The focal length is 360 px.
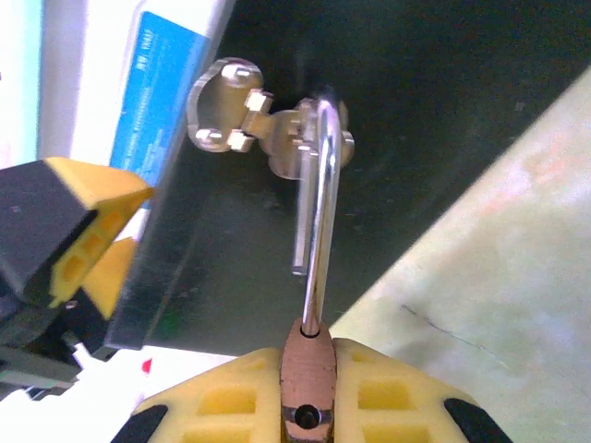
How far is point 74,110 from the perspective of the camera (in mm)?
263

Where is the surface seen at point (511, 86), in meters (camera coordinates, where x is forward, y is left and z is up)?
(0.085, -0.051, 0.032)

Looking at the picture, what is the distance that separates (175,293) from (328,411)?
0.082 m

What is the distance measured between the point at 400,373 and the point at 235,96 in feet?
0.223

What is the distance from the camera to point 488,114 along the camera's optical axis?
0.295 ft

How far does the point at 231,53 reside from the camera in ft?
0.244

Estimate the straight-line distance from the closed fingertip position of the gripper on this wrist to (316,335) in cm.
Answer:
1.4

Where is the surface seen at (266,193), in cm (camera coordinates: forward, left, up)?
(10.4, 0.9, 0.8)

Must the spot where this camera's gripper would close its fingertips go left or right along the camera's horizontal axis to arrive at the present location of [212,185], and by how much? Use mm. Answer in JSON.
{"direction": "left", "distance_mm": 26}

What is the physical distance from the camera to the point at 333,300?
142 mm

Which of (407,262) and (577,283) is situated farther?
(407,262)

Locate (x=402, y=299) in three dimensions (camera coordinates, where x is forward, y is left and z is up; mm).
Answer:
(124, -36, -27)

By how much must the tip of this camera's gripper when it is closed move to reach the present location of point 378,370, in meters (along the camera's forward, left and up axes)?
(-0.018, -0.015, 0.006)

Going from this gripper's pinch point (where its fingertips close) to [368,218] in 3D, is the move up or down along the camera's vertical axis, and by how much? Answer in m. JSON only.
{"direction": "up", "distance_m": 0.038}

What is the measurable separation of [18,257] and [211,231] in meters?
0.070

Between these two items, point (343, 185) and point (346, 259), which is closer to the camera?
point (343, 185)

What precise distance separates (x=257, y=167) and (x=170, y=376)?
0.392 m

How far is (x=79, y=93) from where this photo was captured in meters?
0.255

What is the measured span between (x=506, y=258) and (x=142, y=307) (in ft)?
0.408

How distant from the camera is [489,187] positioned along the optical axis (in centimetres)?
10.4

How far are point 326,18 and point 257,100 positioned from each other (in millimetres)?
21

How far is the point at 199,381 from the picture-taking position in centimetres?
7.2

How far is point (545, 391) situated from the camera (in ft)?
0.256

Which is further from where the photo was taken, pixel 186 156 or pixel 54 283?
pixel 54 283

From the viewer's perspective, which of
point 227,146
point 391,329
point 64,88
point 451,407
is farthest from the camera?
point 64,88

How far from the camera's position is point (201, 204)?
105 mm

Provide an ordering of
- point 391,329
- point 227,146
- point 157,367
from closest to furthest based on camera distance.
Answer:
point 227,146, point 391,329, point 157,367
